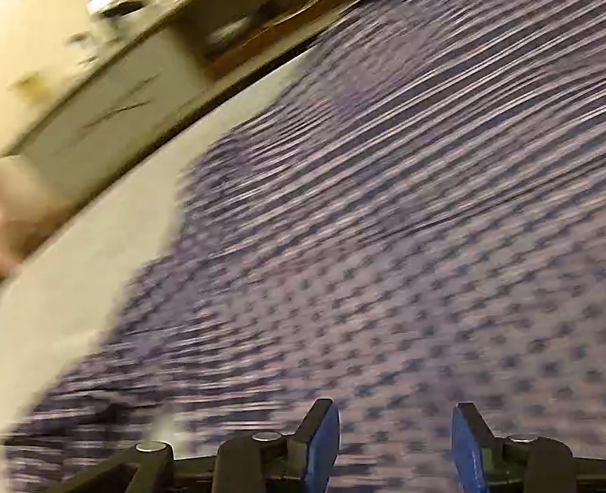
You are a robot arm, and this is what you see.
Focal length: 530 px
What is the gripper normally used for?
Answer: It is used to grasp, hold and move objects.
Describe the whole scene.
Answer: A large piece of purplish fabric with dark dots and stripes is spread over a pale surface, with two dark, blue-edged gripper fingers at the bottom. In the blurry upper left there is a pale cabinet or counter with some items on top, and part of what looks like a hand or arm shows at the left edge.
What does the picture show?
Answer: It shows a gripper's two fingers above a patterned purplish cloth item lying on a pale surface in a room.
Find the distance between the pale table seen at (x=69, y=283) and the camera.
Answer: About 0.475 m.
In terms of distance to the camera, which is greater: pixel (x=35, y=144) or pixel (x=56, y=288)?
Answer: Pixel (x=35, y=144).
